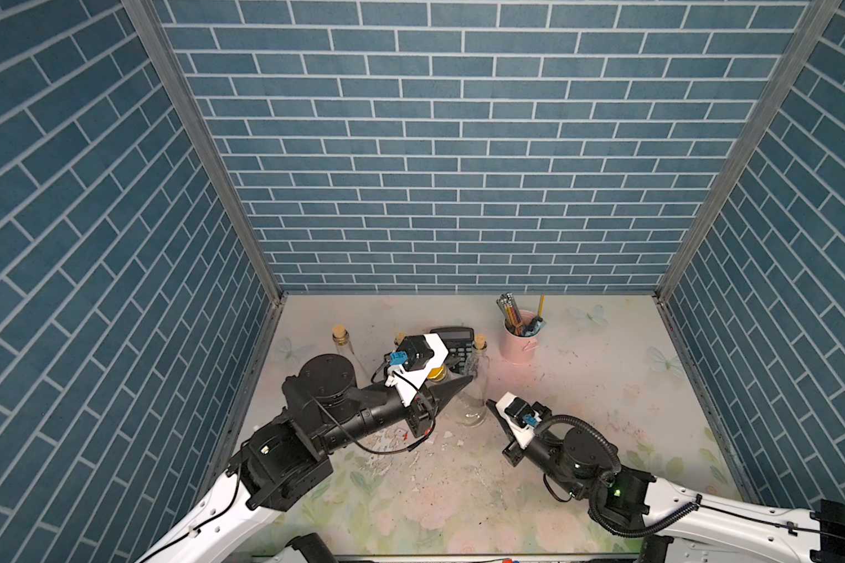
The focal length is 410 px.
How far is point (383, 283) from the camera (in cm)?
125.5
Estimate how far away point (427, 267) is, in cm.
120.2
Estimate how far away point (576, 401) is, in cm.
100.2
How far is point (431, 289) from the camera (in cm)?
127.3
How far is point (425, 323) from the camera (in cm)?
116.2
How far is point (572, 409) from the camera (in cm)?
98.4
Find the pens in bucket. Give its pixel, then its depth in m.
(506, 302), 0.972 m
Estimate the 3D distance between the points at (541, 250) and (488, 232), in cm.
16.4
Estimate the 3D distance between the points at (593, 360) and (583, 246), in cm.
32.0
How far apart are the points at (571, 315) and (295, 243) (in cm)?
80.8
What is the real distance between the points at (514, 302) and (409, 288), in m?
0.403
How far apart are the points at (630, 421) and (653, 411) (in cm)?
7.3
